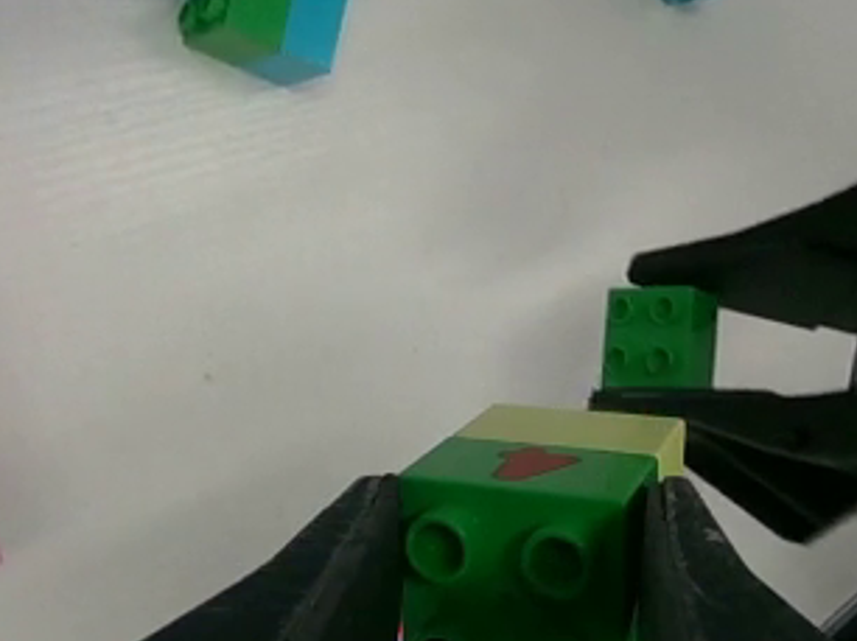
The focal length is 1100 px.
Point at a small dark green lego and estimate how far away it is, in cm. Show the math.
Pixel: (662, 328)
Edge pixels: (606, 338), (715, 338)
Apparent size = 715 - 606 = 109 px
Real size ≈ 3.4 cm
Depth = focal length * real size / apparent size = 1100 * 3.4 / 109 = 34.3 cm
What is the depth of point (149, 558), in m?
0.355
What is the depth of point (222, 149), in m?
0.364
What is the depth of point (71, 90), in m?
0.331
